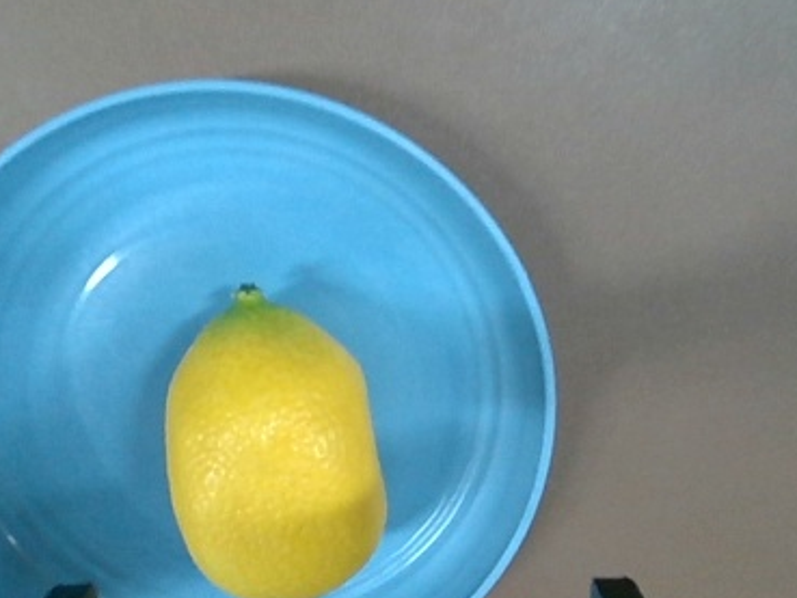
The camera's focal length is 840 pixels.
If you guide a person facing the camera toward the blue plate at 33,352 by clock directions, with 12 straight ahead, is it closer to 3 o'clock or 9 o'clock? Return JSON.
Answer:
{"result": "3 o'clock"}
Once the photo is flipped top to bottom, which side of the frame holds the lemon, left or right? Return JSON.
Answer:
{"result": "left"}
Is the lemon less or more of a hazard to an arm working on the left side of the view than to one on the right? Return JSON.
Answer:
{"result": "more"}
